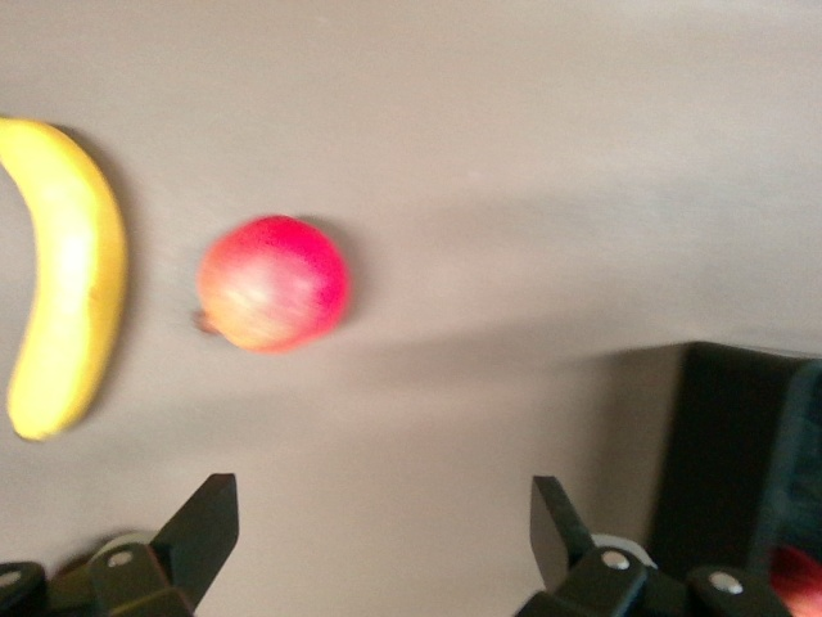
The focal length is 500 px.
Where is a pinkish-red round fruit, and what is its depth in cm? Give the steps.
Pixel: (272, 279)
Edge pixels: (198, 284), (348, 284)
Apparent size = 348 − 198 = 150 px
Real size ≈ 7.7 cm
Distance = focal length × real size ÷ apparent size = 500 × 7.7 ÷ 150 = 25.7 cm
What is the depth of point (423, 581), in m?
0.348
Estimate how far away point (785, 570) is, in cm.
32.3
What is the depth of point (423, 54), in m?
0.301
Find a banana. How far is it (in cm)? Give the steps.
Pixel: (72, 328)
Edge pixels: (61, 131), (70, 426)
Apparent size = √((70 − 61)² + (426 − 131)²) = 295 px
Real size ≈ 17.2 cm
Distance = focal length × real size ÷ apparent size = 500 × 17.2 ÷ 295 = 29.2 cm
